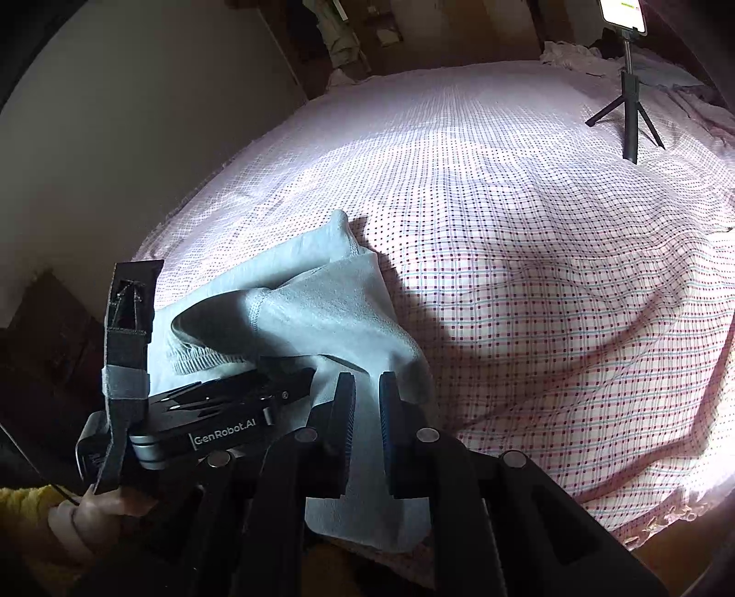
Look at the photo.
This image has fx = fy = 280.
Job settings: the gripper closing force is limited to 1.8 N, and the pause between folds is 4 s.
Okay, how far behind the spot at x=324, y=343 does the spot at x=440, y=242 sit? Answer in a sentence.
The extra depth of the spot at x=440, y=242 over the spot at x=324, y=343 is 3.1 cm.

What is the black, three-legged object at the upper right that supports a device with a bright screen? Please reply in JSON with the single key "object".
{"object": "tripod"}

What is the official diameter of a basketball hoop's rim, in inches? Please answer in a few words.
18 inches

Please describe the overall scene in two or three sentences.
A bed covered with a checked sheet fills most of the view, and a pale blue-grey piece of fabric lies near its edge. Black gripper jaws are positioned over the fabric, and a second gripper held by a person in a yellow sleeve is at the left. A small tripod holding a lit device stands on the bed in the background.

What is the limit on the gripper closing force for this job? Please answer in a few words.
1.8 N

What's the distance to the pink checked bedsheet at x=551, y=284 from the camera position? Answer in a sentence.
From the viewpoint of this photo, the pink checked bedsheet at x=551, y=284 is 16.1 cm away.

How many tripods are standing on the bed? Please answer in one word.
One

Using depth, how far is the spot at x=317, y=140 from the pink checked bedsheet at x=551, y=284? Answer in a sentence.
A string stretched from the spot at x=317, y=140 to the pink checked bedsheet at x=551, y=284 would measure 55.1 cm.

